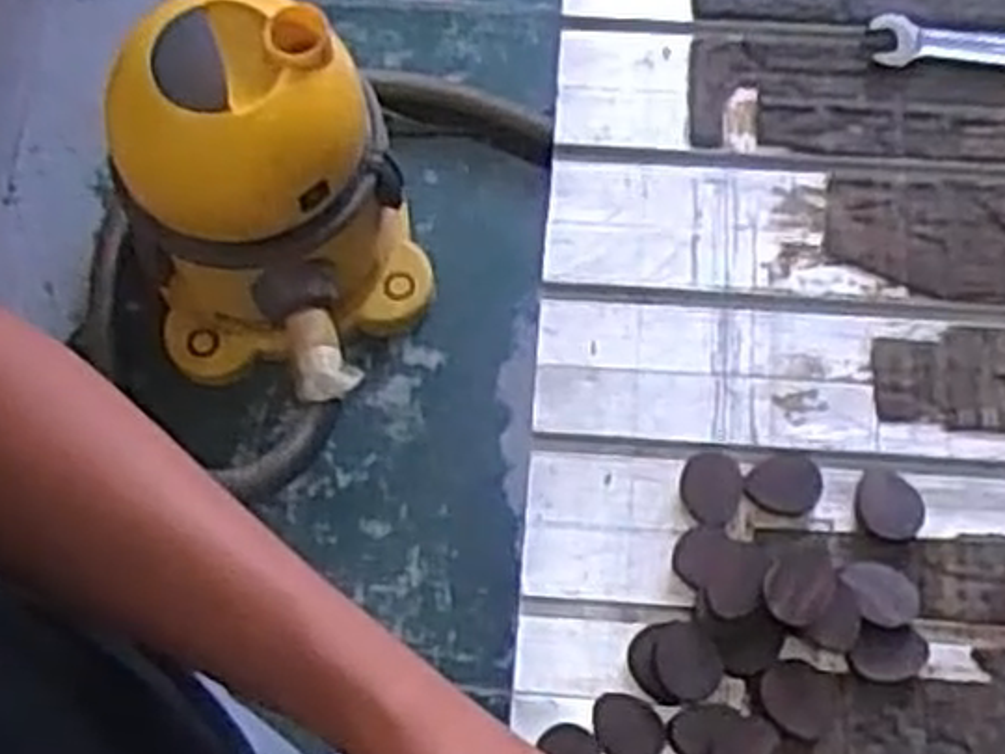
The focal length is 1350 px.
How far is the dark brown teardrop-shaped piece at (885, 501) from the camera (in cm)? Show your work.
Opposite edges: (889, 469), (889, 543)
True span ~ 4.3 cm
Apparent span = 543 - 469 = 74 px
Depth = focal length * true span / apparent span = 1350 * 4.3 / 74 = 78.4 cm
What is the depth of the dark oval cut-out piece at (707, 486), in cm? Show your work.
Opposite edges: (711, 452), (711, 529)
True span ~ 4.5 cm
Apparent span = 529 - 452 = 77 px
Depth = focal length * true span / apparent span = 1350 * 4.5 / 77 = 78.9 cm
